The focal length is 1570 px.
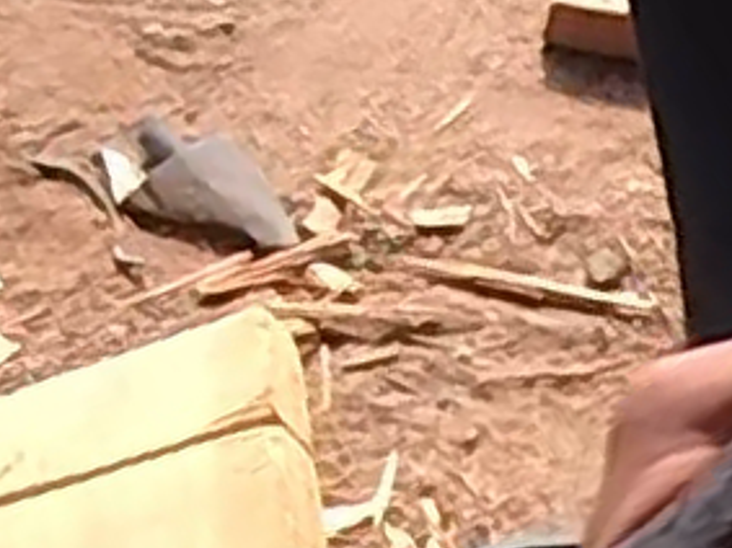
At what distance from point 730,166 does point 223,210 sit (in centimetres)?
27.1

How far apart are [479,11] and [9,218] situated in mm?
245

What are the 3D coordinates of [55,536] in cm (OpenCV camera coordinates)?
(-8.5, 7.2, 42.8)

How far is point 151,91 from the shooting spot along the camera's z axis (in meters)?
0.726

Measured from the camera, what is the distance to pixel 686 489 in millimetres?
252

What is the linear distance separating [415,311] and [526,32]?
17.2 cm

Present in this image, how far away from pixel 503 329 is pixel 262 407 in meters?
0.230

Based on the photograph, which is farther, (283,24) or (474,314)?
(283,24)

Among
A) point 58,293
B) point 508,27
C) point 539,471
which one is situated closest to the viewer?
point 539,471

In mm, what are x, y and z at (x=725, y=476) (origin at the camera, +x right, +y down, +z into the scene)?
(54, 31, 243)

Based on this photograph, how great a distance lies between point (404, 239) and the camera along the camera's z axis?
666mm

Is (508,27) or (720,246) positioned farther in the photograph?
(508,27)

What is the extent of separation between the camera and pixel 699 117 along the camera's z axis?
45.8 cm

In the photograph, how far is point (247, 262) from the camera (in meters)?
0.655

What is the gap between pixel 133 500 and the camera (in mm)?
422

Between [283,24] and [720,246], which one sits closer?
[720,246]

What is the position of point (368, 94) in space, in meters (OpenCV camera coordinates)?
(0.001, -0.083, 0.724)

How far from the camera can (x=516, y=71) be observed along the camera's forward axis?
72.9 cm

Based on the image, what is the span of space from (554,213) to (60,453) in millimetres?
295

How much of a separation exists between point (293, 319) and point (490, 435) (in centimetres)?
9.4

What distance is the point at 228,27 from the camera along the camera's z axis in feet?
2.457

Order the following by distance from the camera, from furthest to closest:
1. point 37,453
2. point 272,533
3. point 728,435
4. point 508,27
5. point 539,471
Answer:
1. point 508,27
2. point 539,471
3. point 37,453
4. point 272,533
5. point 728,435

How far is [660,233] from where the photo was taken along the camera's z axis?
2.166 feet
